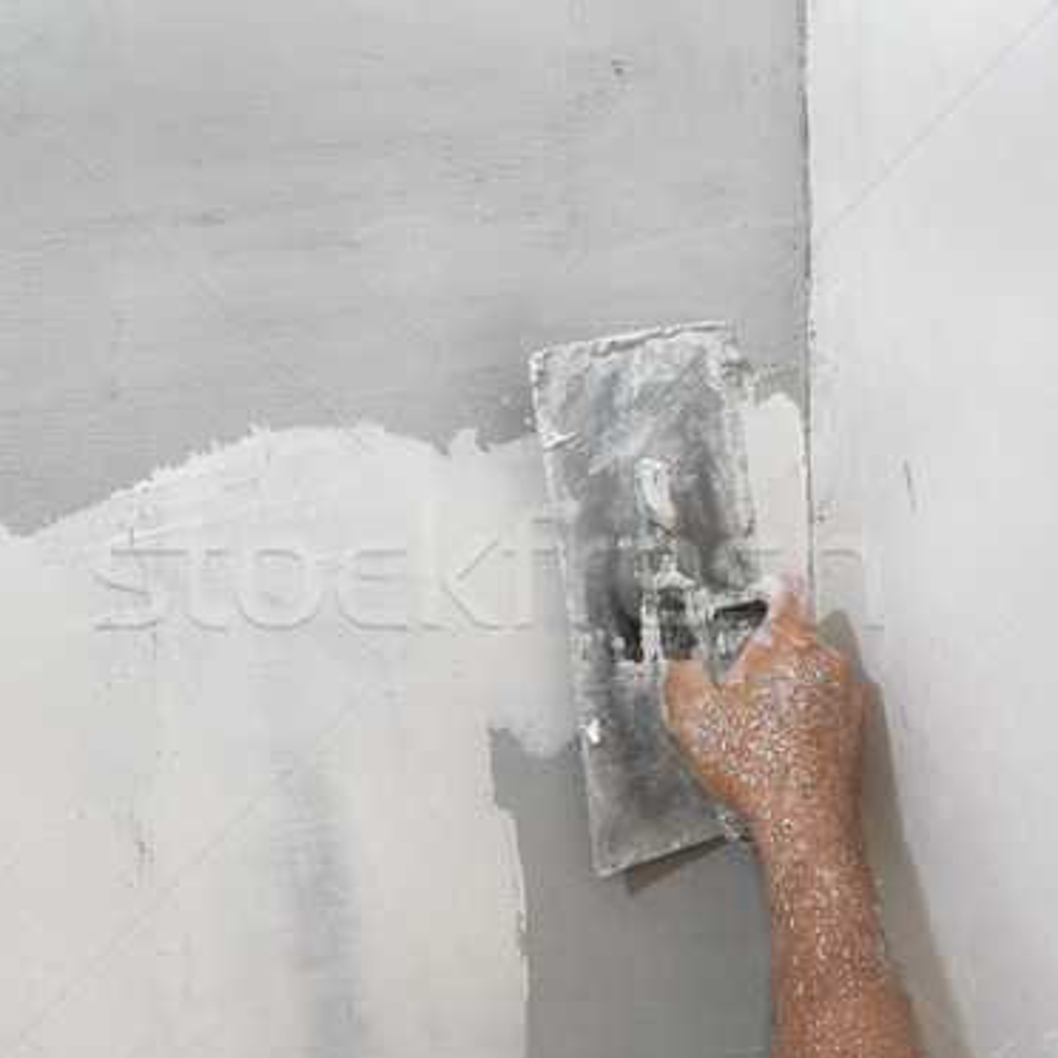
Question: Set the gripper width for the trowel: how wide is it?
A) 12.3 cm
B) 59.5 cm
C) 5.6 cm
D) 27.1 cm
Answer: A) 12.3 cm

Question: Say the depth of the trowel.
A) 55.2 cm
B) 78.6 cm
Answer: B) 78.6 cm

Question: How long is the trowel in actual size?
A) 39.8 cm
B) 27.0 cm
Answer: B) 27.0 cm

